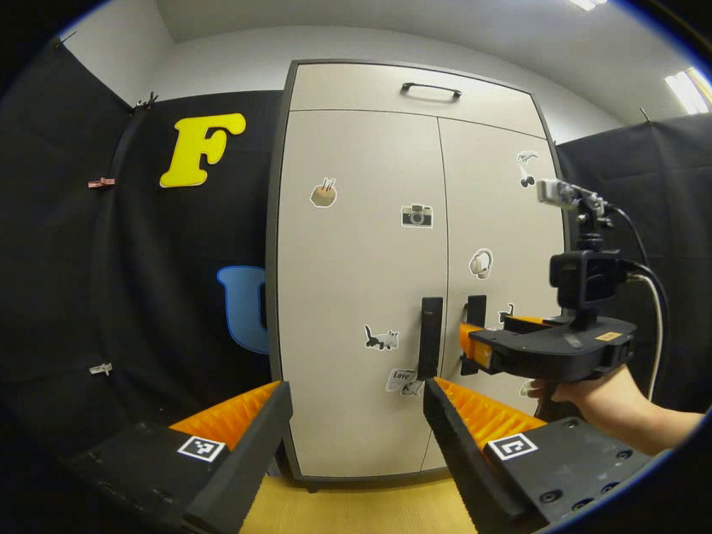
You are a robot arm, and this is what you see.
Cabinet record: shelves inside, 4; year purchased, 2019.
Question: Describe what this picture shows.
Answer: A fisheye view shows a tall pale cabinet decorated with stickers, with gripper jaws in the foreground and a hand holding another gripper device at the right, in front of black curtains.

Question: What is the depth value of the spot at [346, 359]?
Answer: around 395 mm

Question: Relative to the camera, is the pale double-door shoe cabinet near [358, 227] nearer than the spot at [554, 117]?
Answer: yes

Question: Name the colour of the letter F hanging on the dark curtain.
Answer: Bright yellow

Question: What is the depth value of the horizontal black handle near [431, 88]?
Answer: around 400 mm

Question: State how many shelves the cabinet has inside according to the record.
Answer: 4 shelves

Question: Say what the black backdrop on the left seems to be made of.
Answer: It seems to be made of fabric.

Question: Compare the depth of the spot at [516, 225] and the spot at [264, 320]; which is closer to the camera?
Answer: the spot at [516, 225]

